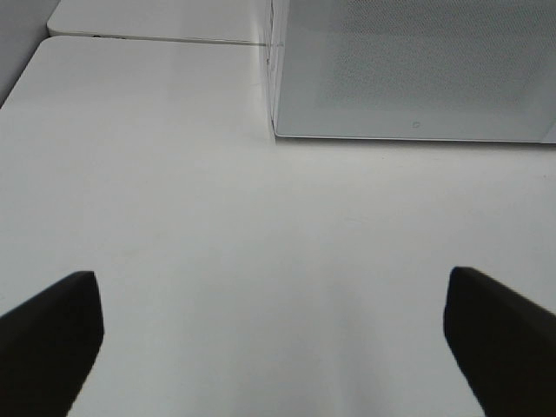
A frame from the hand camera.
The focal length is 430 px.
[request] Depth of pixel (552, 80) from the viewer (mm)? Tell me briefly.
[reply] The camera is 464 millimetres from pixel (552, 80).
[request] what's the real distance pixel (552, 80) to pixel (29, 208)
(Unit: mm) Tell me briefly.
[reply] My estimate is 567 millimetres.
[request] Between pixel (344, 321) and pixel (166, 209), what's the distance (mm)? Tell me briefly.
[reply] Straight line: 213 millimetres.
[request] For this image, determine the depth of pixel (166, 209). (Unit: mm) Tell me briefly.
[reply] Pixel (166, 209) sits about 451 millimetres away.
